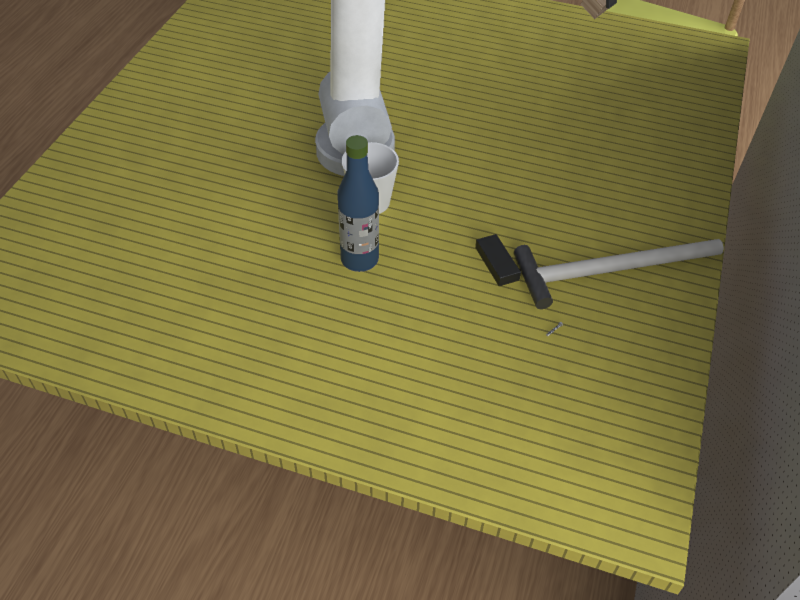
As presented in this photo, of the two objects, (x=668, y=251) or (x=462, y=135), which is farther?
(x=462, y=135)

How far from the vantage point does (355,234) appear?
4.069 ft

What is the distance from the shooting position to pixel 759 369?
1.278 metres

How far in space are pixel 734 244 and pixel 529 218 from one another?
63.1 centimetres

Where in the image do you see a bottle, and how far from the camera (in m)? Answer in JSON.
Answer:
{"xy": [358, 209], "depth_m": 1.201}

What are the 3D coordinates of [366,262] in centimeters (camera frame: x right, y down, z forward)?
(-5.1, -5.8, 129.0)

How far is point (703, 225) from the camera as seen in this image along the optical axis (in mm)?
1383

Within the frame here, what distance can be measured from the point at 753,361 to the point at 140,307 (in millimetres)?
952

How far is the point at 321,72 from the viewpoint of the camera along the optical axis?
5.359ft

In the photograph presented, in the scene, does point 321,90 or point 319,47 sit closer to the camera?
point 321,90

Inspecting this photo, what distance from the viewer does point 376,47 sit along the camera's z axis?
4.246ft

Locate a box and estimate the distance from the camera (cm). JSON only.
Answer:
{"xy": [497, 260], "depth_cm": 129.6}

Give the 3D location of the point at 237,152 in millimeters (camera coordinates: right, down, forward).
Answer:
(-285, -259, 1478)

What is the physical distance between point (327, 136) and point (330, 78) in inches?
4.01

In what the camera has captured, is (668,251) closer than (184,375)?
No

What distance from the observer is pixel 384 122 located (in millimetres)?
1375

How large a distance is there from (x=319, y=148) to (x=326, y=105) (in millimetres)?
83

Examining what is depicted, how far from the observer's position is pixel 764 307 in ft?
4.445

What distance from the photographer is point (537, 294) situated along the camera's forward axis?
1.250 metres
